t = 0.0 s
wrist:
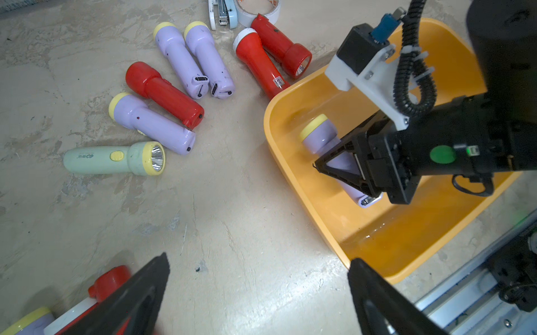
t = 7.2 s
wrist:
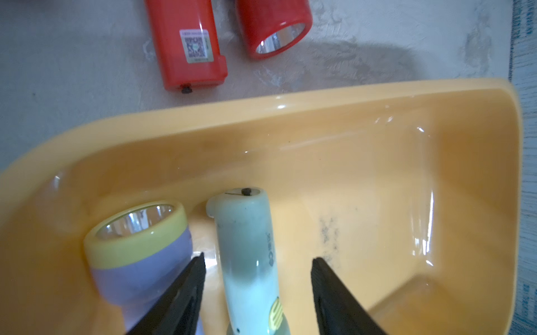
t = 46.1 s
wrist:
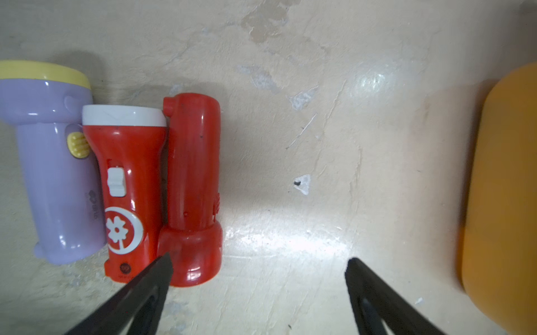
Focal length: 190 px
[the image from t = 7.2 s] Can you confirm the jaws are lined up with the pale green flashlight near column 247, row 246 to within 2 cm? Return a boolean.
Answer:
True
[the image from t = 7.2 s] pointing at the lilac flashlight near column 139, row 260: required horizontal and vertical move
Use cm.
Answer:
5.5 cm left and 1.2 cm up in the gripper frame.
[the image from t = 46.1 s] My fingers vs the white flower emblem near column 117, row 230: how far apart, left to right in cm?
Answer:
9.4 cm left.
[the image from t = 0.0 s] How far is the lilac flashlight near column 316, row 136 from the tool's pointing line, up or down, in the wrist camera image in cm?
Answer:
0.5 cm up in the tool frame.
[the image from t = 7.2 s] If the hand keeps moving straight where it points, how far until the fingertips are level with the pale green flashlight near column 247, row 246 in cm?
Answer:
Approx. 1.2 cm.
